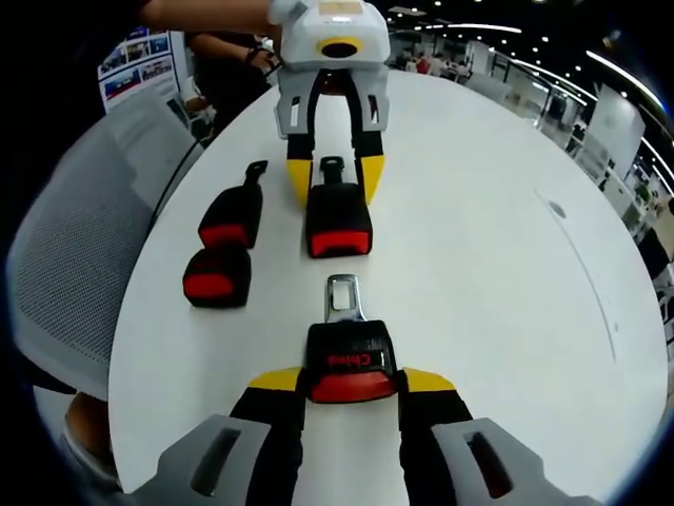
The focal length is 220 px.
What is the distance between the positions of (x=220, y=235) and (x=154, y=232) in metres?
0.151

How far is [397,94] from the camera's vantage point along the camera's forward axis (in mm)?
540

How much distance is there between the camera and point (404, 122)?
376 millimetres

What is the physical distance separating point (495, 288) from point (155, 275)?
0.341 meters

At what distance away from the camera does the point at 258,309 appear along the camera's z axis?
161 millimetres

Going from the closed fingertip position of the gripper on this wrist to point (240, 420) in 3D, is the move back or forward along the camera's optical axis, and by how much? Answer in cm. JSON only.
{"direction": "back", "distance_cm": 7.1}

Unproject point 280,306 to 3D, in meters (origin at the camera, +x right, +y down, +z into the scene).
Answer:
(-0.048, 0.034, 0.163)

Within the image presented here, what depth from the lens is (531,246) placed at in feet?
0.650

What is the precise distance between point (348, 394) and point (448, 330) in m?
0.091

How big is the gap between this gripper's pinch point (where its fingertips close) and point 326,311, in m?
0.045

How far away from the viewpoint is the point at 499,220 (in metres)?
0.218

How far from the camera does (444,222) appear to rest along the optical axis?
213 mm

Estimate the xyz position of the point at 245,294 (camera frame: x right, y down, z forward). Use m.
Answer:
(-0.074, 0.025, 0.157)

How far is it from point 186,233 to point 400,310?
23.7cm

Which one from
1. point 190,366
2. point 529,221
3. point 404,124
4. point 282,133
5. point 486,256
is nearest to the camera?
point 190,366

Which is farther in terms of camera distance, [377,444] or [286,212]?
[286,212]

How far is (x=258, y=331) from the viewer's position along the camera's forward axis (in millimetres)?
151

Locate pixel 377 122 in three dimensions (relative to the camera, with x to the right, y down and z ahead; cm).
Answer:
(3.0, -12.4, 17.1)

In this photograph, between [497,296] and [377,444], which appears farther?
[497,296]

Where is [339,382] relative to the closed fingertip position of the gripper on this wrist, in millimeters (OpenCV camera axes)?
(-6, 2, -21)

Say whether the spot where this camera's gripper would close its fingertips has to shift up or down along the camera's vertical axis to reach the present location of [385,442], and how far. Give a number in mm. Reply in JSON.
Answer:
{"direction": "down", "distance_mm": 55}

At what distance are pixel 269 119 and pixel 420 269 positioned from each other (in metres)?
0.449

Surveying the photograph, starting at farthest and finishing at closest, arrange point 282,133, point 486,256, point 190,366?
point 486,256 > point 282,133 > point 190,366

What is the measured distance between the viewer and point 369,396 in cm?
10.5

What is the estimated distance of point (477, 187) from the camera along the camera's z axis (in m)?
0.255

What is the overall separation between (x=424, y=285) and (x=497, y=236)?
0.117 m

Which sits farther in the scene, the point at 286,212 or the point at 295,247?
the point at 286,212
